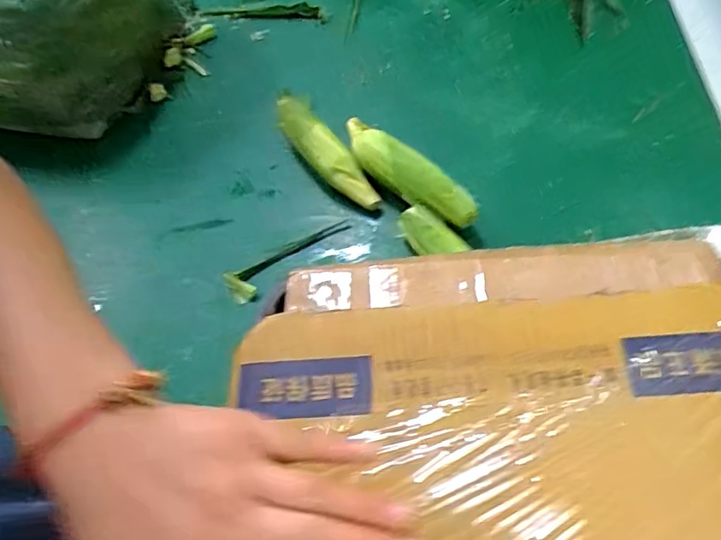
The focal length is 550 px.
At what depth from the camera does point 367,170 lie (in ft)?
2.425

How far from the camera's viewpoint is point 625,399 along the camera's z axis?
0.301 metres

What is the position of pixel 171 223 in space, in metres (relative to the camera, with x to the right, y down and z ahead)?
(-0.270, -0.067, 0.812)

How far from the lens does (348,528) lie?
244 millimetres

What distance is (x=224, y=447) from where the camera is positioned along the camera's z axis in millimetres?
259

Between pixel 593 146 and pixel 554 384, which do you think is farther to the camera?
pixel 593 146

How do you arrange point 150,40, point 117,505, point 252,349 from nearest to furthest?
point 117,505 < point 252,349 < point 150,40

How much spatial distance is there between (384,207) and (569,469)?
19.68 inches

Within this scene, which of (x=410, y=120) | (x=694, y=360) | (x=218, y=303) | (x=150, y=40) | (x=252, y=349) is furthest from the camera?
(x=150, y=40)

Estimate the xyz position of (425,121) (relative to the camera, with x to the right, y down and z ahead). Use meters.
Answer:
(0.106, -0.239, 0.875)

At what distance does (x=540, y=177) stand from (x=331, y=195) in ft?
1.008

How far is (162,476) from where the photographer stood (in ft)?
0.810

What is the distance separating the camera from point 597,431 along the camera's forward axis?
296mm

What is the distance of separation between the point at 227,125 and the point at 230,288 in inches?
13.00

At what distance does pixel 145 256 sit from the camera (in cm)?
76.8

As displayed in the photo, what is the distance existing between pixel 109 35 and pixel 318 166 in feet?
1.250

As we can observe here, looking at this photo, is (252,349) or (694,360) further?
(252,349)

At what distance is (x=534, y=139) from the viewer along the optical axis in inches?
31.58

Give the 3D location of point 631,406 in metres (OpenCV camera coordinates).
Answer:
(0.154, 0.078, 0.299)

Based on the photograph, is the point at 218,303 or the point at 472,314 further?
the point at 218,303

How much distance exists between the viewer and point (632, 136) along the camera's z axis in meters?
0.765

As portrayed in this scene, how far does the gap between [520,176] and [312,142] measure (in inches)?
12.10

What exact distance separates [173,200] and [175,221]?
49mm
